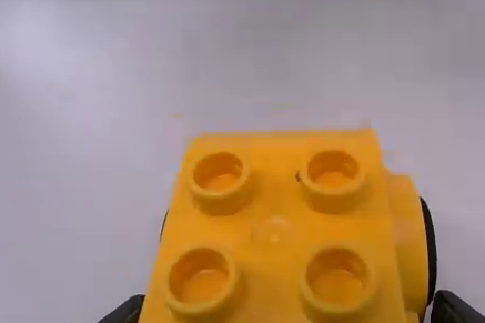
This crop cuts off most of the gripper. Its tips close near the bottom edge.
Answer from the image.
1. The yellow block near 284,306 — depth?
5.4 cm.
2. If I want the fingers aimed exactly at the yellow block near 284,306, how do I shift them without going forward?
0.1 cm left, 3.2 cm up.
